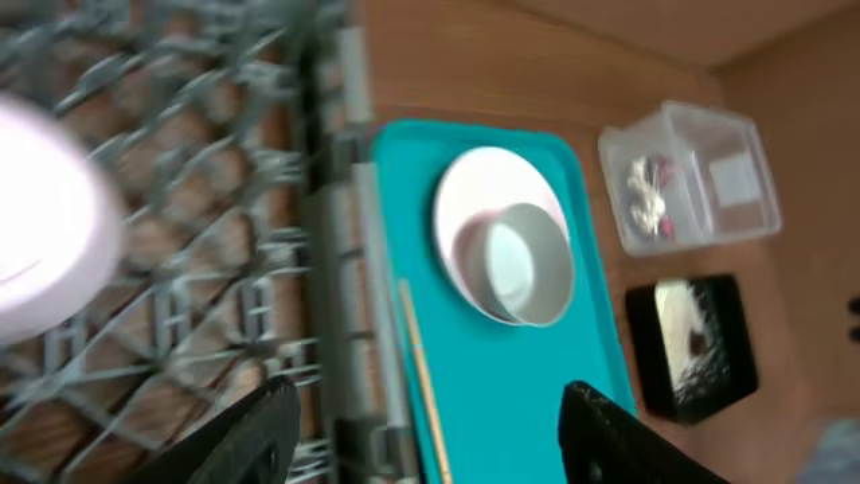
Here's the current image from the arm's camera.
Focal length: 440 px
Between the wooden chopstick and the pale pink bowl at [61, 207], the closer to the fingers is the pale pink bowl.
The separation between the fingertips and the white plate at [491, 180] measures 0.396 metres.
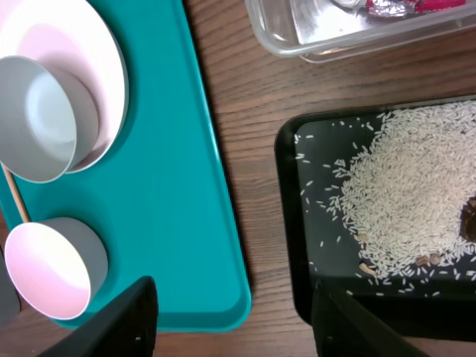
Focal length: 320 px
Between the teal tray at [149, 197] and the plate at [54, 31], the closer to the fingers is the teal tray.
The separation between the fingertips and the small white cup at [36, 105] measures 0.354 metres.
